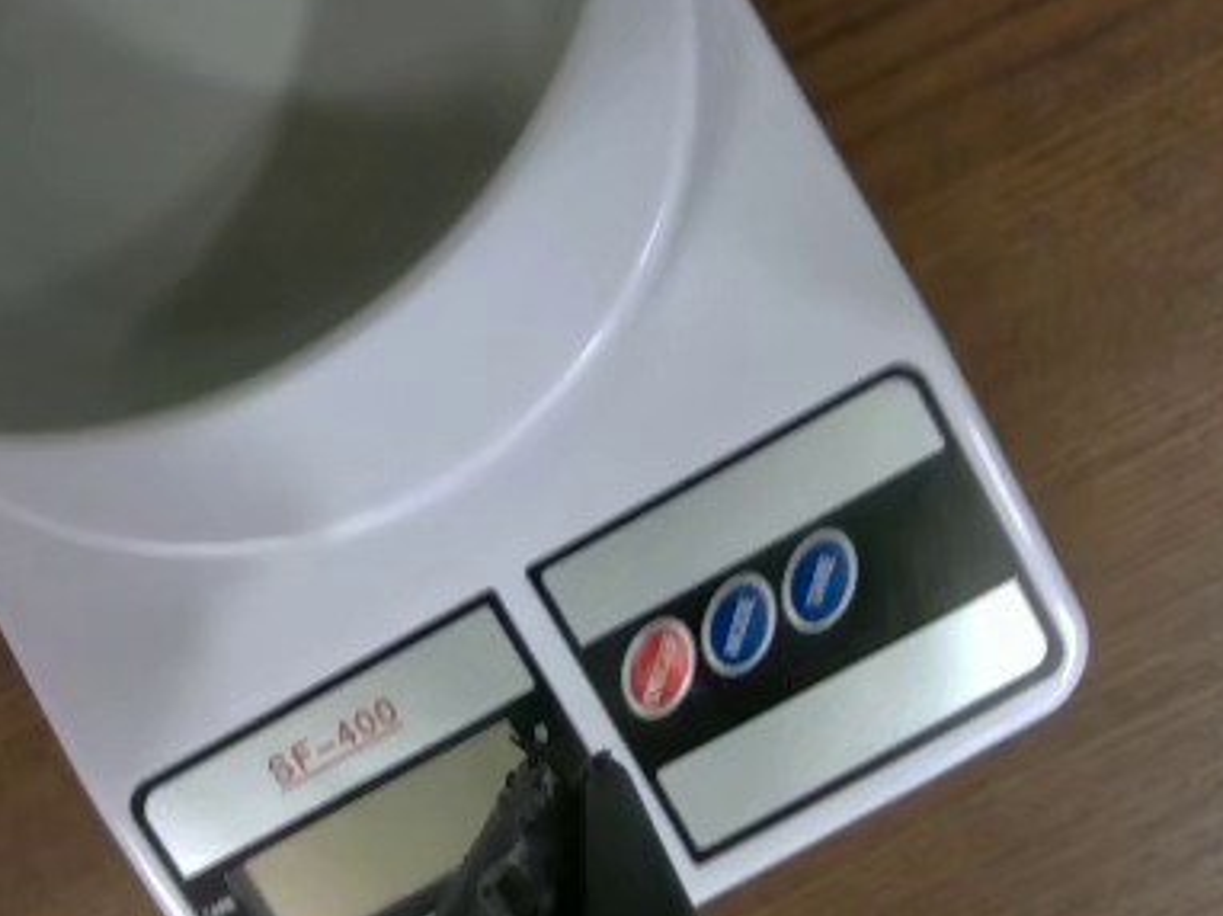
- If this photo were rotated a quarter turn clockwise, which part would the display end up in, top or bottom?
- top
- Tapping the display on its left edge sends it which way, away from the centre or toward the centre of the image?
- toward the centre
